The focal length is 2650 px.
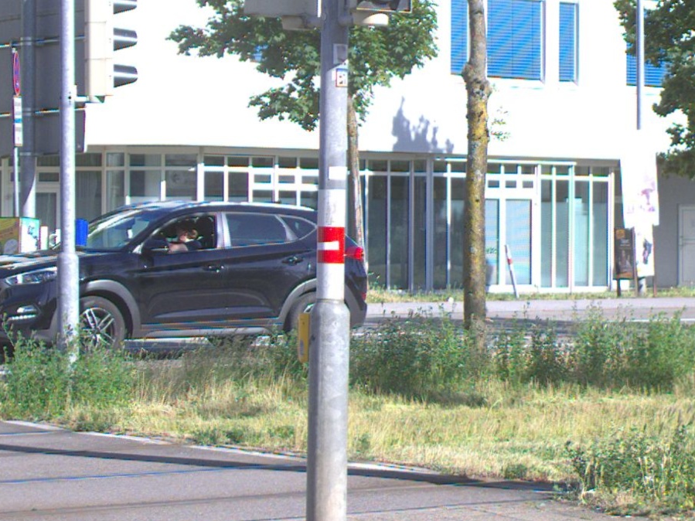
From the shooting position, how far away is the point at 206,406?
62.8ft

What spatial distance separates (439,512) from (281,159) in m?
40.0

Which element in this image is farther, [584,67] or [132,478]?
[584,67]

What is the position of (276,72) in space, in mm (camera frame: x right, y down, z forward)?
(-1391, -3654, 51773)

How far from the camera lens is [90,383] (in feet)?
62.5

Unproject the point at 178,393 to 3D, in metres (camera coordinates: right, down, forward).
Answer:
(-1.26, 0.98, 19.65)

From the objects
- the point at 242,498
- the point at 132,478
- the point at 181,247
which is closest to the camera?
the point at 242,498

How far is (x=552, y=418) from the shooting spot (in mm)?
17853

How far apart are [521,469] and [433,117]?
1582 inches

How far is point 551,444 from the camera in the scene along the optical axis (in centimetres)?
1646

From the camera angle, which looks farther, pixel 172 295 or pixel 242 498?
pixel 172 295

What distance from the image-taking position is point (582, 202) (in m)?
58.0

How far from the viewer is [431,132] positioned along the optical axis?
179 feet

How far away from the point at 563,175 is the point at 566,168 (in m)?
0.16

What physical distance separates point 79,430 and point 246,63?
33.5 metres

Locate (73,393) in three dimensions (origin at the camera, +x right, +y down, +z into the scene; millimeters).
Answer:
(-1954, 942, 18900)

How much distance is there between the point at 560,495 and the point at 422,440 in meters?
2.80

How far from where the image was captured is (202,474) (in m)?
15.2

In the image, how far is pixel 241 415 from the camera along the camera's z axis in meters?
18.9

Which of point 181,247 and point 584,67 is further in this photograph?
point 584,67

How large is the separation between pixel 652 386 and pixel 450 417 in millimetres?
3371

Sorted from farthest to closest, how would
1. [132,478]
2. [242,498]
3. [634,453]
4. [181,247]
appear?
1. [181,247]
2. [634,453]
3. [132,478]
4. [242,498]

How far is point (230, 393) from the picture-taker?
1942cm
